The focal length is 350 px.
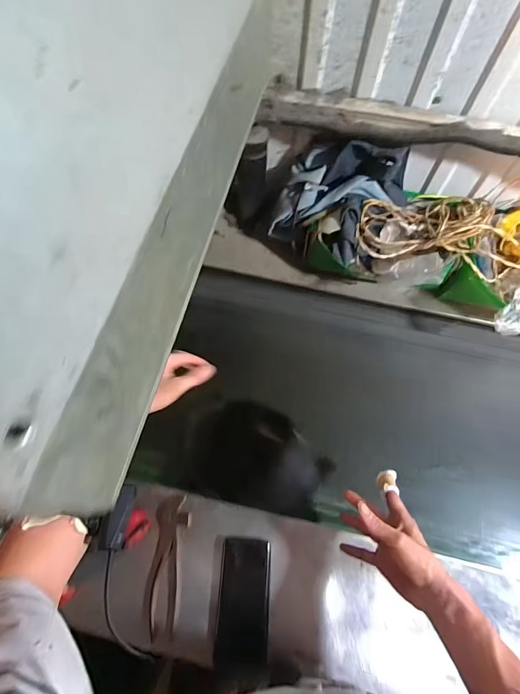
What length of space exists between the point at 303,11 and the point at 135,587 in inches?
37.32

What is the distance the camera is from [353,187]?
74.9 centimetres

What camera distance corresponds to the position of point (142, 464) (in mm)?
659

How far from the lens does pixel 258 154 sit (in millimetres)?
727

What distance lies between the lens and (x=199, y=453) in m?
0.694

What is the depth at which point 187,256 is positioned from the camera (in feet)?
1.076

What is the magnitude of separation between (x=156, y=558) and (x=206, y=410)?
0.264m

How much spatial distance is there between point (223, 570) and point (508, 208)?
93.3 cm

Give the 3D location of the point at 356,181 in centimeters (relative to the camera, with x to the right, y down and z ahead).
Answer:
(20.3, -34.8, 74.5)

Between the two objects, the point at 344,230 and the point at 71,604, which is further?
the point at 344,230

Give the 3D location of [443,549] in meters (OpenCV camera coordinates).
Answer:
(0.322, 0.355, 0.621)

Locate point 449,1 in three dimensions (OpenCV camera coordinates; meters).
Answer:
(0.276, -0.502, 0.514)

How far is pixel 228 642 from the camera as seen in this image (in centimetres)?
53.3

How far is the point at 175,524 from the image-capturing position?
0.594m

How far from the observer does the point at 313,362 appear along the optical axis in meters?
0.747

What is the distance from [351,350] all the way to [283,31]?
575 millimetres

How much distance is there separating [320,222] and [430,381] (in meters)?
0.416

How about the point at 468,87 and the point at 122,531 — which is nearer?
the point at 122,531

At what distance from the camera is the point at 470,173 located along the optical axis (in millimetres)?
754

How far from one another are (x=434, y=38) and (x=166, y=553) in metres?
0.930

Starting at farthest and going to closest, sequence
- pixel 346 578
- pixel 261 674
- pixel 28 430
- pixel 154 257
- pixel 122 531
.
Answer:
pixel 346 578
pixel 261 674
pixel 122 531
pixel 154 257
pixel 28 430

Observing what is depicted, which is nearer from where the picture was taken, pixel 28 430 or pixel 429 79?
pixel 28 430

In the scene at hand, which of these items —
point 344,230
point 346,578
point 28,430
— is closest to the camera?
point 28,430
